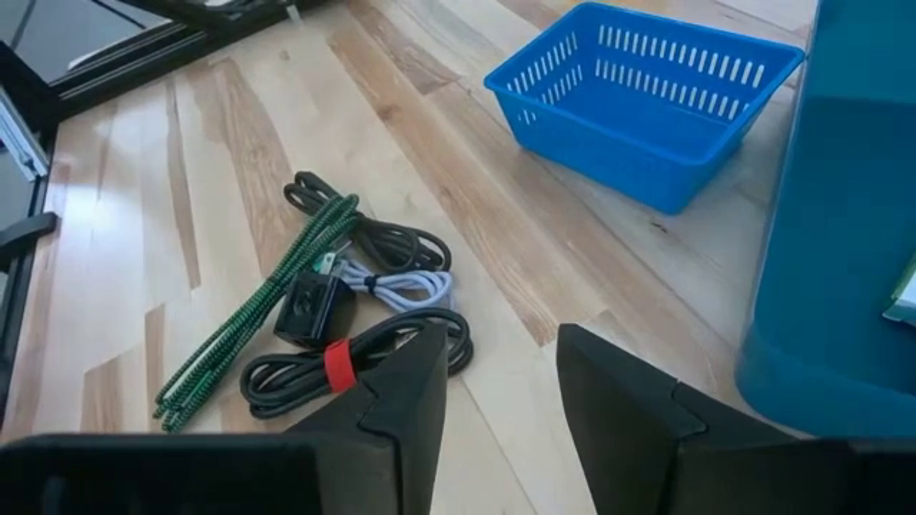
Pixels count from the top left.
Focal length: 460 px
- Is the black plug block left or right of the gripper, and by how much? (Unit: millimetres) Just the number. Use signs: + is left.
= 90
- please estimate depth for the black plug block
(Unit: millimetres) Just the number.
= 261
